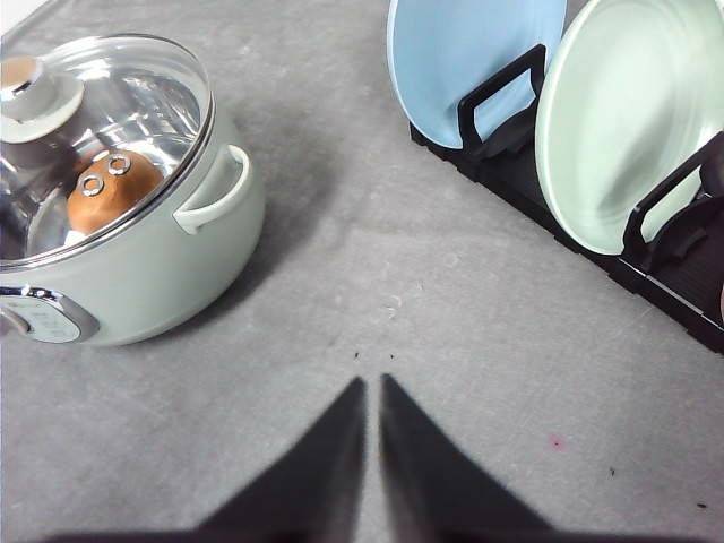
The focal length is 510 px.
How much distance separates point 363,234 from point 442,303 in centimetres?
10.5

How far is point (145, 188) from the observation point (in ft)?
1.441

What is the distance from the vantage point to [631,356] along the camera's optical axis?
0.379 m

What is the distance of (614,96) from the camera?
382 mm

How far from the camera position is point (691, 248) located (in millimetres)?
413

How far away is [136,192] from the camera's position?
0.430 metres

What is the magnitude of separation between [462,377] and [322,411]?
0.109m

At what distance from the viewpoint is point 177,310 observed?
41.0 cm

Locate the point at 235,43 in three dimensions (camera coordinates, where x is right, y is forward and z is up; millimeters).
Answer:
(-182, 689, 304)

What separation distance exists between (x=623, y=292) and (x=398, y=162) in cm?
24.4

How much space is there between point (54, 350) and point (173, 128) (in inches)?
9.02

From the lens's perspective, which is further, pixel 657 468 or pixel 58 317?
pixel 58 317

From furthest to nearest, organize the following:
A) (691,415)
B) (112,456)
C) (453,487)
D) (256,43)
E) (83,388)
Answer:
(256,43), (83,388), (112,456), (691,415), (453,487)

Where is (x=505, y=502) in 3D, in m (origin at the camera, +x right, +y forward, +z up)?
(0.019, 0.073, -0.033)

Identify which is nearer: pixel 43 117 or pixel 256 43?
pixel 43 117

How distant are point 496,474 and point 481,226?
213 mm

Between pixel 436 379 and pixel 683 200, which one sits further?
pixel 683 200

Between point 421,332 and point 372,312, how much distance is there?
0.147ft

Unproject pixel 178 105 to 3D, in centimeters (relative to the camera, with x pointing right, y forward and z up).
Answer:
(-17.4, 46.2, 14.8)

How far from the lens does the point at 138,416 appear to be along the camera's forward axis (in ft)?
1.348

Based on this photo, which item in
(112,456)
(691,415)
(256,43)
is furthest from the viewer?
(256,43)

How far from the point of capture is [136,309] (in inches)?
15.30

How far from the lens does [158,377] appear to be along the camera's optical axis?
1.403ft
